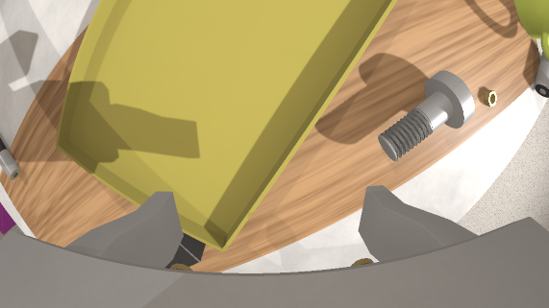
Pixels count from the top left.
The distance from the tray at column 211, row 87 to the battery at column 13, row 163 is 24 cm.
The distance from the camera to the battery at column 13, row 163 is 13 cm.
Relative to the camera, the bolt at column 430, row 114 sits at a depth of 12 cm.
